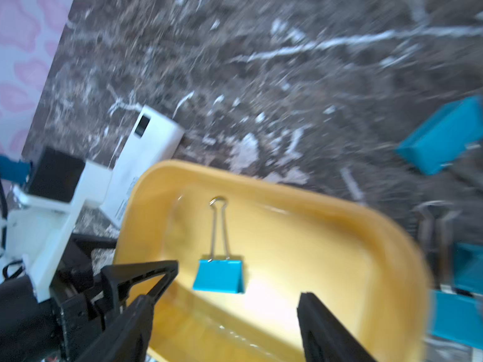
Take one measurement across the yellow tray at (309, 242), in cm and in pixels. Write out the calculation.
Actual span ≈ 24.4 cm
Edge pixels: (115, 253), (427, 320)
Span in pixels = √((427 − 115)² + (320 − 253)²) = 319 px
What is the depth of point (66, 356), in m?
0.139
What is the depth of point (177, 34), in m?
0.310
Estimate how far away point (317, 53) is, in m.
0.227
